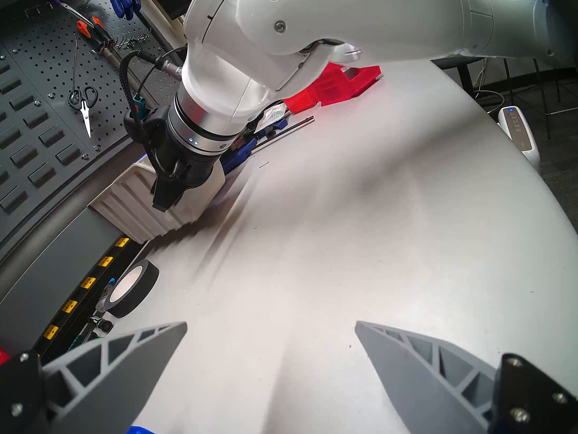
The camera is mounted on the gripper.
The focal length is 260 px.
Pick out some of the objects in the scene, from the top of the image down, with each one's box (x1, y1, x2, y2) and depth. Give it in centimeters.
orange-handled pliers: [76, 16, 115, 53]; 50.8 cm
scissors: [68, 33, 99, 138]; 46.3 cm
red plastic bin: [311, 63, 381, 106]; 53.2 cm
red plastic bin: [284, 86, 319, 114]; 65.7 cm
beige plastic bin: [89, 155, 225, 243]; 43.9 cm
black tape roll: [104, 260, 159, 318]; 38.9 cm

